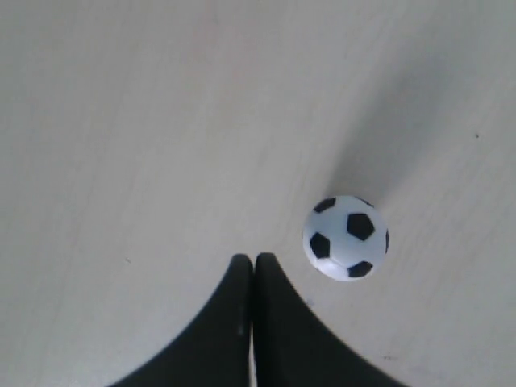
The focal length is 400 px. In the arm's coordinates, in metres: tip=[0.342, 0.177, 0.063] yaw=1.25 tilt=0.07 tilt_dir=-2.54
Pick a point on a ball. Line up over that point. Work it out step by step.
Ball: at (344, 231)
Spot straight below the gripper: (262, 200)
Offset right in the image ≈ 0.032 m
Offset up in the image ≈ 0.002 m
Image right, in the arm's axes = (cos(yaw), sin(yaw)) = (cos(1.25), sin(1.25)) = (0.315, 0.949)
Image up, in the arm's axes = (-sin(yaw), cos(yaw)) = (-0.949, 0.315)
Move = offset right × image right + offset up × image up = 0.032 × (0.315, 0.949) + 0.002 × (-0.949, 0.315) = (0.008, 0.031) m
New position = tip + move = (0.342, 0.177) + (0.008, 0.031) = (0.350, 0.208) m
Length of the move = √(0.008² + 0.031²) = 0.032 m
Lined up already (within 0.02 m)? 0.032 ≥ 0.02, so no
